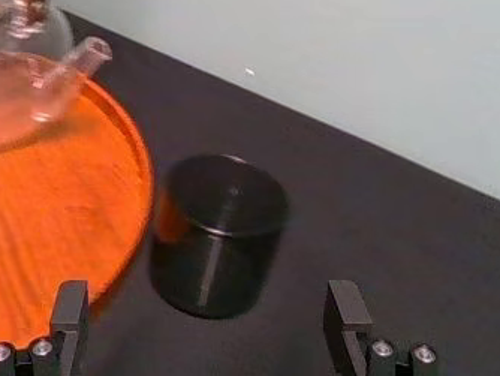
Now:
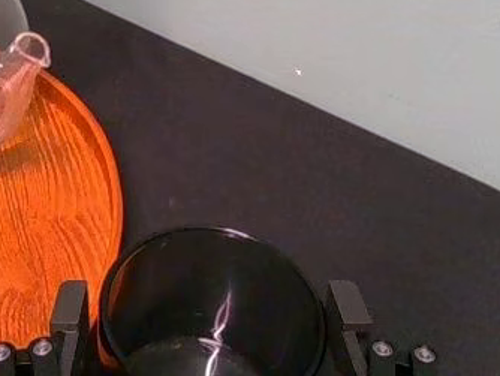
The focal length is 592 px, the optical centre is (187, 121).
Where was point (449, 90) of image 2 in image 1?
[357, 82]
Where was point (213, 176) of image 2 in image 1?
[198, 141]
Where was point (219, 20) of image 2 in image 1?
[190, 32]
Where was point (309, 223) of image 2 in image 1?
[267, 171]
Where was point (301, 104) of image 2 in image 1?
[253, 95]
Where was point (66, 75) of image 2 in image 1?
hidden
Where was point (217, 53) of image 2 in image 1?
[188, 57]
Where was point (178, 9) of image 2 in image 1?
[157, 24]
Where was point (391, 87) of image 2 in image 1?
[317, 81]
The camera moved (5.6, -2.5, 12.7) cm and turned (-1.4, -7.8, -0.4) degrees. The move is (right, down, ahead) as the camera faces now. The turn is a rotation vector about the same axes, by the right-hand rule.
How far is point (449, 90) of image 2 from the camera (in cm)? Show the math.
In image 1: (357, 82)
Lens distortion: small
Without the rotation = (357, 82) rotated by (1.4, 7.8, 0.4) degrees = (449, 67)
Shift in y = 67 − 90 = -23 px
Pixels from centre = 67 − 121 = -54 px
Depth = (focal length × move down − pixels from centre × move ahead) / shift = (592 × (-2.5) − (-54) × 12.7) / (-23) = (-1480 − (-685.8)) / (-23) = -794.2 / (-23) = 34.5 cm
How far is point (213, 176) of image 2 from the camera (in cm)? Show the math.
In image 1: (198, 141)
Lens distortion: small
Without the rotation = (198, 141) rotated by (1.4, 7.8, 0.4) degrees = (279, 127)
Shift in x = 279 − 213 = 66 px
Pixels from centre = 279 − 187 = 92 px
Depth = (focal length × move right − pixels from centre × move ahead) / shift = (592 × 5.6 − 92 × 12.7) / 66 = (3315.2 − 1168.4) / 66 = 2146.8 / 66 = 32.5 cm
